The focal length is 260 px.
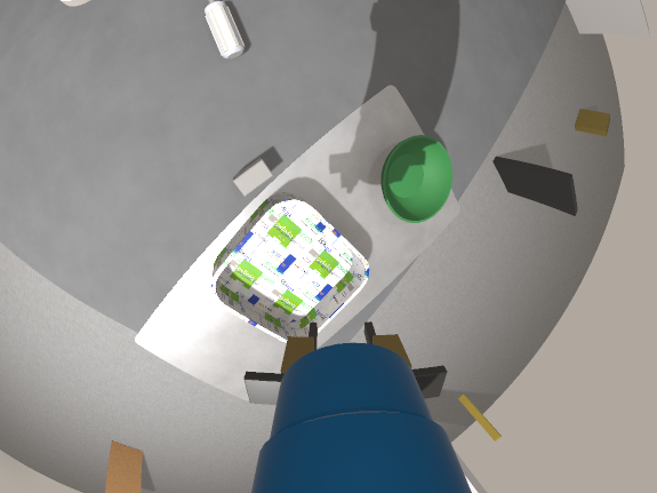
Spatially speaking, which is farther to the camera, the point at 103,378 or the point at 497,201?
the point at 497,201

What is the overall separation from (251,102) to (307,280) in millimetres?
229

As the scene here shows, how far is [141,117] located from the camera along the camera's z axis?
205mm

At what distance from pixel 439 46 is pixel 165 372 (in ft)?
4.846

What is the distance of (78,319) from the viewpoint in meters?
0.746

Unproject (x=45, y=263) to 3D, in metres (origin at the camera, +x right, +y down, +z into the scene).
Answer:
(-0.380, 0.019, 0.202)

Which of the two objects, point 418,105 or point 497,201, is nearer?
point 418,105

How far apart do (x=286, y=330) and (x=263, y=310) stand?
4.0cm

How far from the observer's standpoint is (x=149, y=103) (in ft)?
0.665

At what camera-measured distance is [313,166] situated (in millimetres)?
292

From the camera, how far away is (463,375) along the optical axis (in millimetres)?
2015

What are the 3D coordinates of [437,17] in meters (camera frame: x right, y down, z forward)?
(0.157, -0.335, 0.257)

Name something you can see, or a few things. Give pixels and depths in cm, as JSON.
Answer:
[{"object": "block", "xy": [253, 176], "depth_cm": 24.5}, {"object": "screwdriver", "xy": [222, 25], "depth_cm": 17.9}, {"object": "bowl", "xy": [416, 179], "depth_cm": 33.9}, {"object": "tray", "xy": [287, 269], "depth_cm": 32.6}]

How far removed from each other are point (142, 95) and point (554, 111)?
7.529ft

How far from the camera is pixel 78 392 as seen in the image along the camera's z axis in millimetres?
834

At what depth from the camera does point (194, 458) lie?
1.310m

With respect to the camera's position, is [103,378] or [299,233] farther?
[103,378]

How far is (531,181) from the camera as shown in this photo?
1.013 meters
